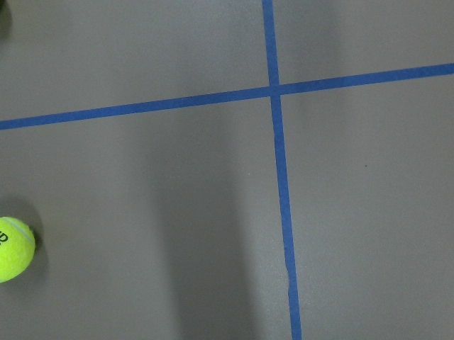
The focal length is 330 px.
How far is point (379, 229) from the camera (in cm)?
32.7
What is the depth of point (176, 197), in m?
0.351
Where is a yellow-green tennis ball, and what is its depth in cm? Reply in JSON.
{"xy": [16, 235], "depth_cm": 33.4}
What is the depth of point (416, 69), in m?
0.311
